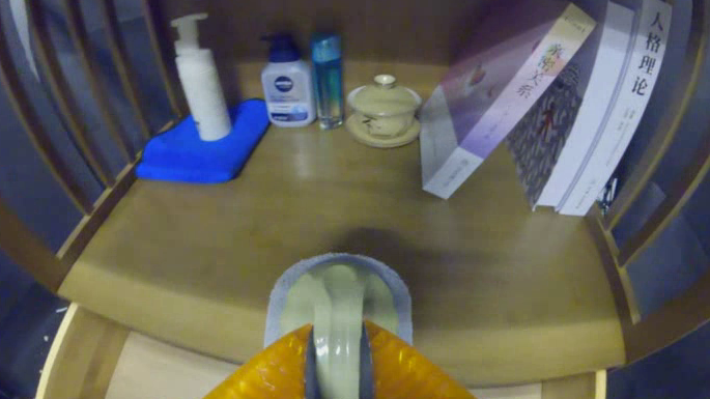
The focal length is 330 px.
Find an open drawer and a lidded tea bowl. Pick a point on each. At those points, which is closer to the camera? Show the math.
Open drawer: pixel (158, 376), depth: about 28.0 cm
Lidded tea bowl: pixel (384, 110), depth: about 34.3 cm
Depths: 28.0 < 34.3
Closer to the camera: open drawer
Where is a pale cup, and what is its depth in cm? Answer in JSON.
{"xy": [338, 325], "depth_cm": 13.4}
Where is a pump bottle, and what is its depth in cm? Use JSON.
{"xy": [201, 81], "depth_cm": 34.1}
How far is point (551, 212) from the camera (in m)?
0.293
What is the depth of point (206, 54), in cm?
32.7
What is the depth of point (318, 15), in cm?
33.4
